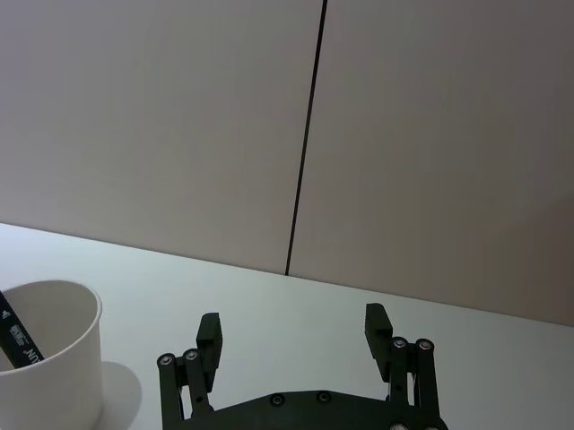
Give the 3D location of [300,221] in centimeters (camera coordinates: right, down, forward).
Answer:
(1.9, 0.8, 44.8)

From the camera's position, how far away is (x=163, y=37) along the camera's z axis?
375 mm

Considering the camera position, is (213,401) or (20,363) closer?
(20,363)

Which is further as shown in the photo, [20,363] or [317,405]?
[20,363]

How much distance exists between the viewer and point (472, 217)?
1.334 ft

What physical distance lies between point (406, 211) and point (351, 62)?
0.592 ft

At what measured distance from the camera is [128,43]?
38.4cm

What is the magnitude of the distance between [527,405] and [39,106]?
25.50 inches

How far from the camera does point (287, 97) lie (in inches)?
15.05

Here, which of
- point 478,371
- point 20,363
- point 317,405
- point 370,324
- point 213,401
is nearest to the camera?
point 317,405

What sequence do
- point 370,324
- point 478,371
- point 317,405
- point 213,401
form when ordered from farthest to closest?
point 478,371 > point 213,401 > point 370,324 > point 317,405

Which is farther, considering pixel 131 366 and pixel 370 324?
pixel 131 366

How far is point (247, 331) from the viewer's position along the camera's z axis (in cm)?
39.3

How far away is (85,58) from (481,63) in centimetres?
42.2

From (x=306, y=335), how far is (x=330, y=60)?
0.297 meters

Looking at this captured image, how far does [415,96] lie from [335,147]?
0.318 ft

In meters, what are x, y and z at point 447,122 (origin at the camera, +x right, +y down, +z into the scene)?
(0.169, -0.097, 0.365)

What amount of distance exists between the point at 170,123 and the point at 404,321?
0.371 metres

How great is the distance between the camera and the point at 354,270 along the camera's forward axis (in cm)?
46.6

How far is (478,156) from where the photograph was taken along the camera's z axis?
1.230ft

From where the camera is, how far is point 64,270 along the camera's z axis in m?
0.447

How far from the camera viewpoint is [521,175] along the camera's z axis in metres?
0.375

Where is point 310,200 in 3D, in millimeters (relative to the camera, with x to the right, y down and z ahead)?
(31, -19, 432)
